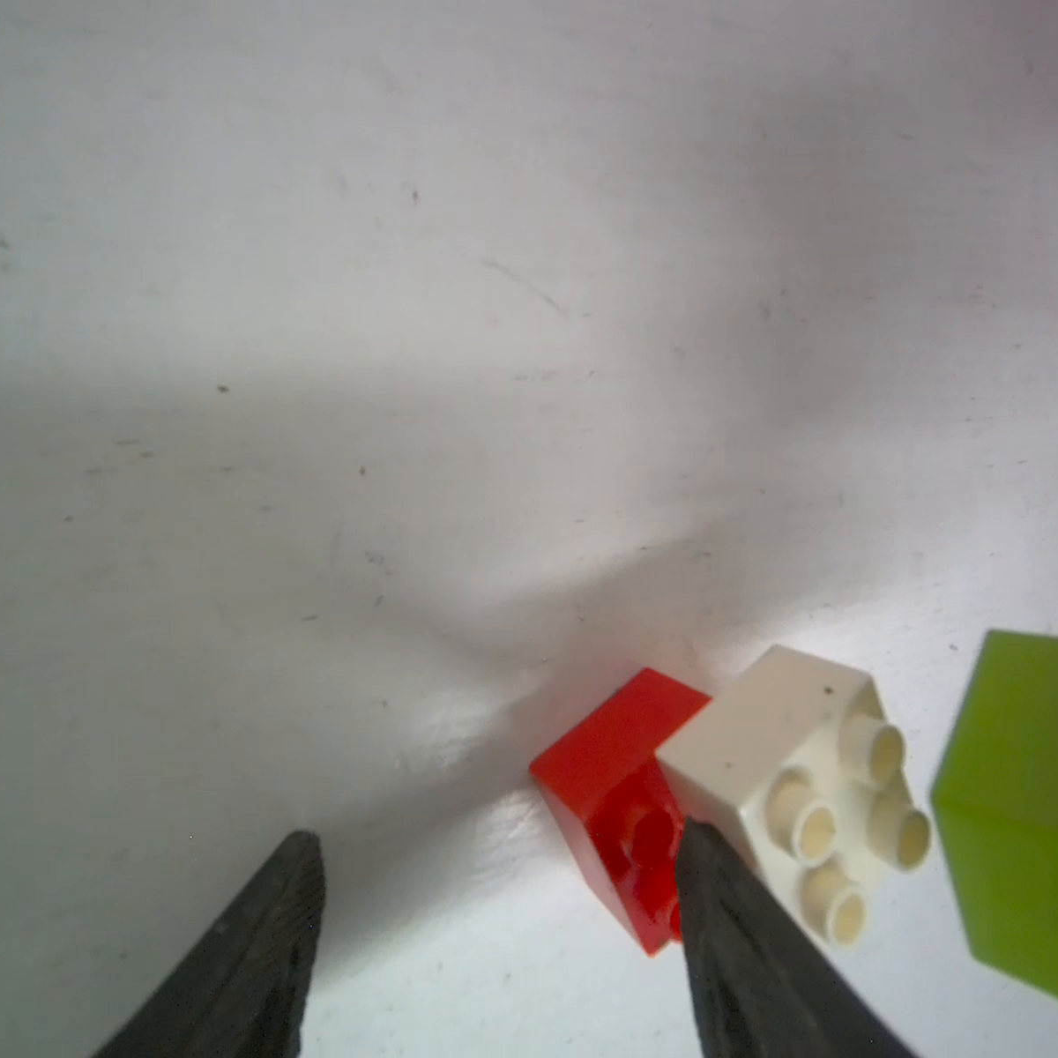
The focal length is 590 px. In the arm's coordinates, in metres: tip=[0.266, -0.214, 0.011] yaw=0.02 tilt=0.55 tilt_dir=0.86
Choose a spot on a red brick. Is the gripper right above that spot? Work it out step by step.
Red brick: pixel (619, 778)
Where the gripper would land: (497, 842)
Gap right in the picture: about 0.014 m
Gap up in the picture: about 0.014 m
Picture right, in the arm's axes = (cos(yaw), sin(yaw)) = (cos(0.02), sin(0.02)) = (1.000, 0.020)
Picture up, in the arm's axes = (-sin(yaw), cos(yaw)) = (-0.020, 1.000)
Move = gap right * picture right + gap up * picture up = 0.014 * (1.000, 0.020) + 0.014 * (-0.020, 1.000) = (0.014, 0.014) m
Target = tip + move = (0.266, -0.214) + (0.014, 0.014) = (0.280, -0.200) m
Distance to move = sqrt(0.014^2 + 0.014^2) = 0.01980 m
Lined up (within 0.02 m)? 0.01980 < 0.02, so yes
